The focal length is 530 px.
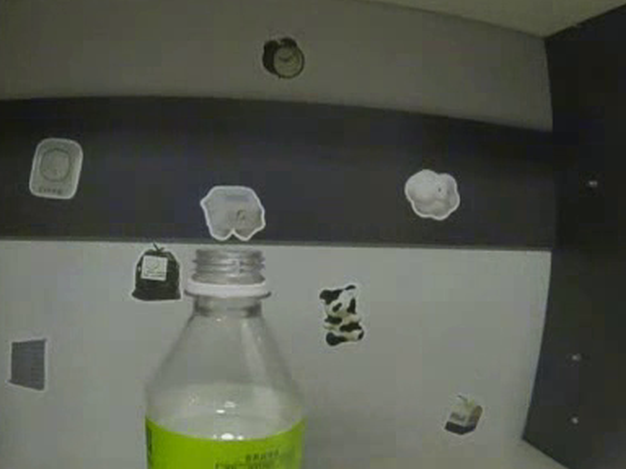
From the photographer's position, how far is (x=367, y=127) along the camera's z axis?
1.272ft

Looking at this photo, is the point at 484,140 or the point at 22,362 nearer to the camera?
the point at 22,362

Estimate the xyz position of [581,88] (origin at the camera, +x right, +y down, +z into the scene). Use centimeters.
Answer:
(23.2, -14.3, 38.9)

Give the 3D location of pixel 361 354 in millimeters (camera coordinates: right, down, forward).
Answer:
(38, 103, 387)

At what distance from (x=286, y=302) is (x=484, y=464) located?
238 millimetres

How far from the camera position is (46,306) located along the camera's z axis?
332 millimetres

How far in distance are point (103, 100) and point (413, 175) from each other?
0.784 feet

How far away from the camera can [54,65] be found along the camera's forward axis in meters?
0.334

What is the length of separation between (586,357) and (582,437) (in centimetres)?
7.4

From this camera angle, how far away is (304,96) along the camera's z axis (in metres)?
0.377

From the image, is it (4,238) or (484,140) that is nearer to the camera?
(4,238)

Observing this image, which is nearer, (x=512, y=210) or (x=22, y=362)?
(x=22, y=362)

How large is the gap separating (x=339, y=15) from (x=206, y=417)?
0.357 metres

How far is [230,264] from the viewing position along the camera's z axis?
174mm

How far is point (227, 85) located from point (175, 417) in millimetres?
283

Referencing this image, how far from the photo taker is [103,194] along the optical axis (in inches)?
13.44

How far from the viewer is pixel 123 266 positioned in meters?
0.345

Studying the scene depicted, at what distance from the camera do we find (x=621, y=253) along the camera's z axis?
34.4cm

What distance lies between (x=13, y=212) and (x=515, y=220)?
0.394 metres

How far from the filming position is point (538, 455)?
0.400 meters

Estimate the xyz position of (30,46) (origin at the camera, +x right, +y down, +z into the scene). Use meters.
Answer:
(-0.206, -0.168, 0.329)
